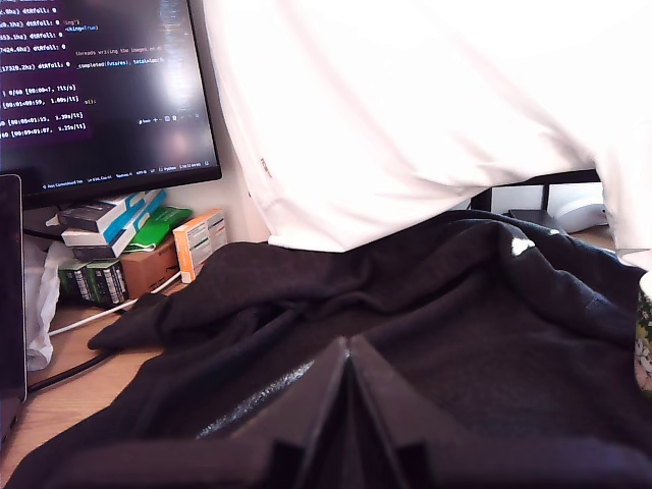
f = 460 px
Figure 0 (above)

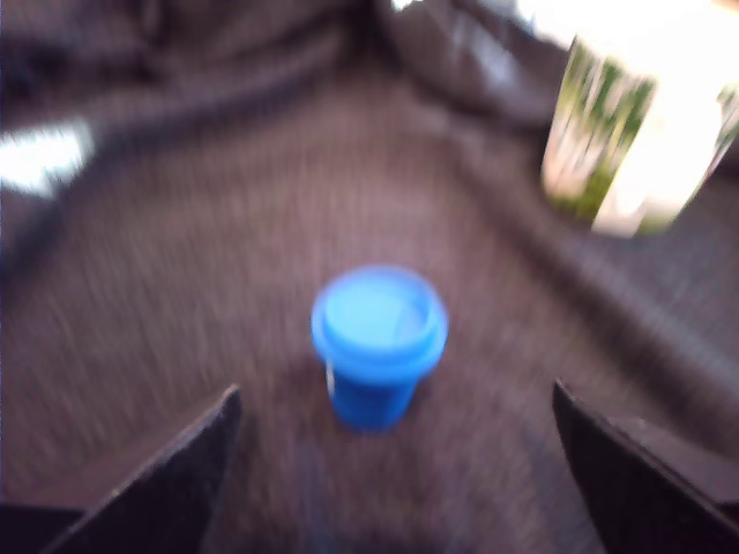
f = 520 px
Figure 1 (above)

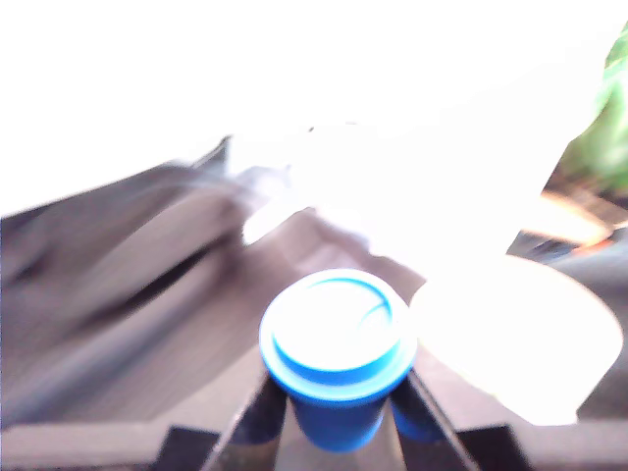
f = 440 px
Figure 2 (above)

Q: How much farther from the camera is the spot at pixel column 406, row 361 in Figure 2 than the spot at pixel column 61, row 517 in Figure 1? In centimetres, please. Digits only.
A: 2.0
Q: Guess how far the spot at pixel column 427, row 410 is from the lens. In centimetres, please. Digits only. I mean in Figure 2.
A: 8.6
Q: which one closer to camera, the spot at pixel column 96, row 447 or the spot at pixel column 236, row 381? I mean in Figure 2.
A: spot at pixel column 96, row 447
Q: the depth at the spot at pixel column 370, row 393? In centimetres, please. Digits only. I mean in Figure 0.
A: 9.6
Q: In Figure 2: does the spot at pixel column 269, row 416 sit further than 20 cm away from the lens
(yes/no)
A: no
